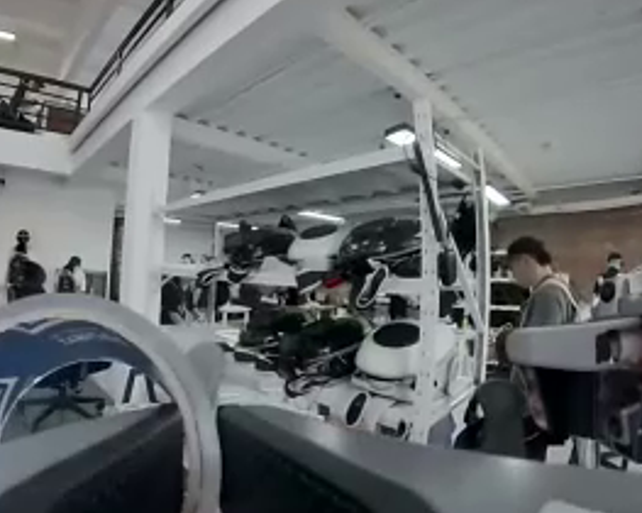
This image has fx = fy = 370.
**Can you tell how far the surface at [147, 130] is from the camera (feet)? No need to be exact.**
8 feet

**Can you tell how far the surface at [535, 203] is from the camera (feet)? No need to be exact.**
19 feet

**how far is it the surface at [147, 130] to the surface at [220, 106]
In feet, please. No need to be exact.**
3 feet

**Find the distance between the surface at [115, 140] and the surface at [81, 414]. In feet, please. No need to be exact.**
8 feet

**Could you figure out which of the surface at [220, 106] and the surface at [294, 160] is farther away?**
The surface at [294, 160]

**Please report the distance between the lens and the surface at [81, 414]. In feet, please. No need to be exact.**
7 feet

**is the surface at [450, 213] behind the surface at [115, 140] depth-wise
(Y/N)**
N

